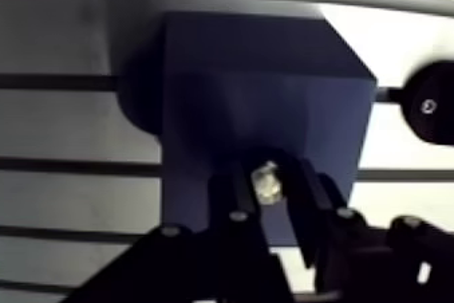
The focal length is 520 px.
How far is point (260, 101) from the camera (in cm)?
17.3
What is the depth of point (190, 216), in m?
0.195
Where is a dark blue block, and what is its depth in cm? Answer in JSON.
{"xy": [267, 79], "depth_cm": 16.9}
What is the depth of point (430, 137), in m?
0.247
